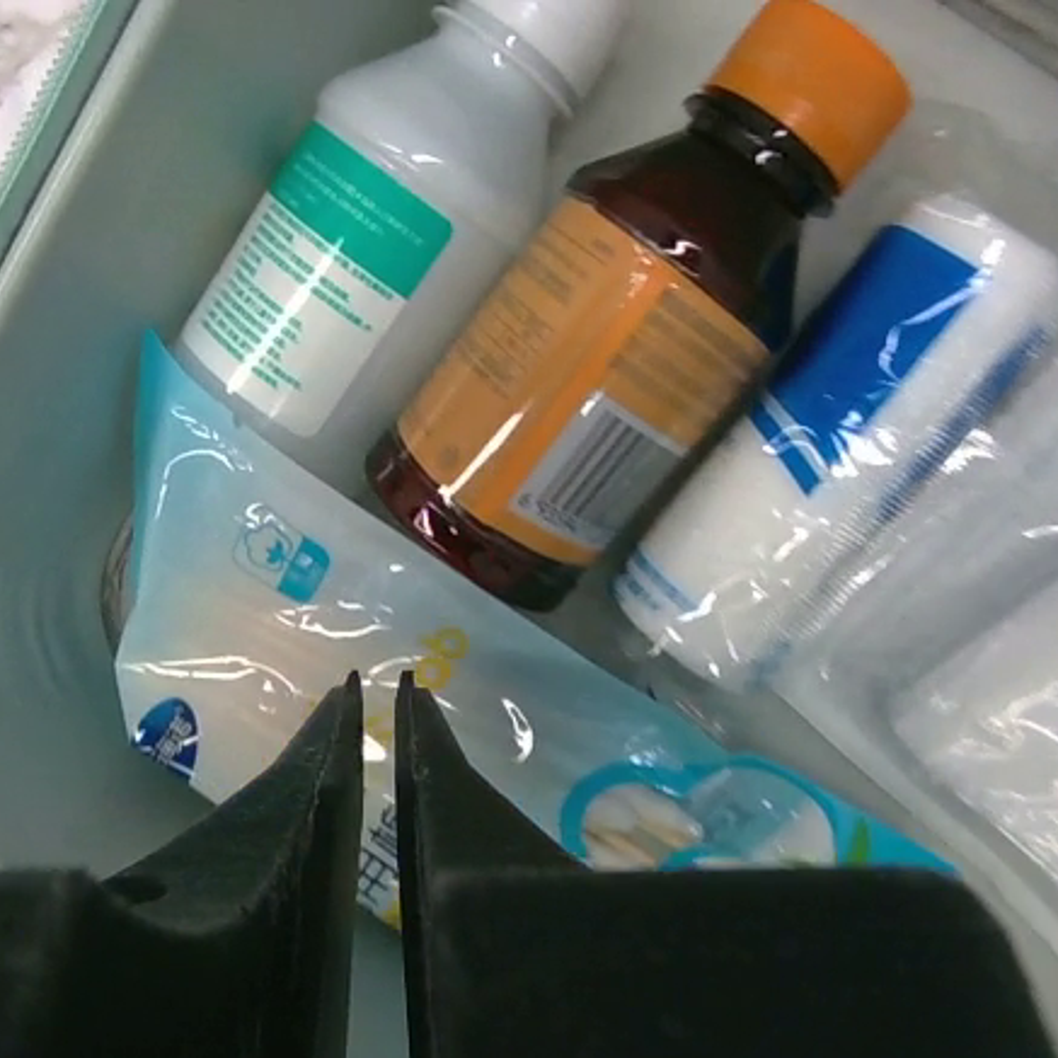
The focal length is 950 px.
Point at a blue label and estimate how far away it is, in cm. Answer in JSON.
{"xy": [904, 291], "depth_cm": 14.4}
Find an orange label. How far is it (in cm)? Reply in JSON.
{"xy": [596, 364], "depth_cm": 14.7}
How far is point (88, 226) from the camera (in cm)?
14.9
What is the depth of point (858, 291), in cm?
14.8
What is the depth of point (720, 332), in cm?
14.6
